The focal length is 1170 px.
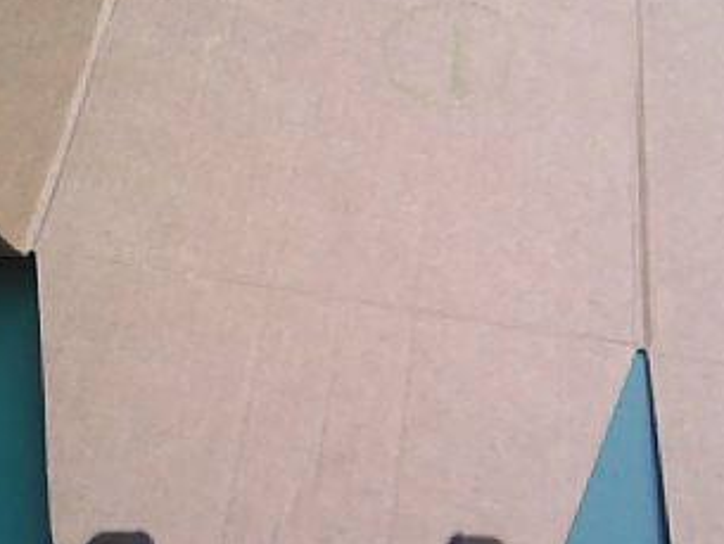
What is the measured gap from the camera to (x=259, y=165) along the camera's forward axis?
38.6 centimetres

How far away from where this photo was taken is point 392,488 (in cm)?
31.9

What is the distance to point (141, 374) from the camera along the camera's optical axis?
335 millimetres

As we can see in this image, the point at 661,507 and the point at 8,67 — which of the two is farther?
the point at 8,67

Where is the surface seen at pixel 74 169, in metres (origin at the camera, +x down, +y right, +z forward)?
(-0.034, -0.094, 0.380)

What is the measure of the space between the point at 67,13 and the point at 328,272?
15.0 cm

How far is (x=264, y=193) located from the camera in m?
0.38

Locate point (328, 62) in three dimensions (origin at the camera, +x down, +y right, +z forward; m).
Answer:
(-0.074, -0.012, 0.416)

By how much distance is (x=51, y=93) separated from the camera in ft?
1.31

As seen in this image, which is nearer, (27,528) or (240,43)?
(27,528)

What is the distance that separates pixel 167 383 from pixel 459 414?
0.08 meters

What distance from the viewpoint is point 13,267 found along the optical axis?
360mm

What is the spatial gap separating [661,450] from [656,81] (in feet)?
0.48

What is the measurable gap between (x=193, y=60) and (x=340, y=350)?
13.2 centimetres

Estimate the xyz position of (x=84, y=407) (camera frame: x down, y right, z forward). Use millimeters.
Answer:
(38, -79, 328)

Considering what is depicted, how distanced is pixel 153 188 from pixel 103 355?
0.07 m

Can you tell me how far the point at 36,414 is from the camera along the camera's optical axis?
329 mm

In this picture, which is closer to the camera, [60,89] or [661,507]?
[661,507]

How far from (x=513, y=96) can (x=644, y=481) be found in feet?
0.48

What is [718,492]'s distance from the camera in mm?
324

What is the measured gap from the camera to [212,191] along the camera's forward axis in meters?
0.38
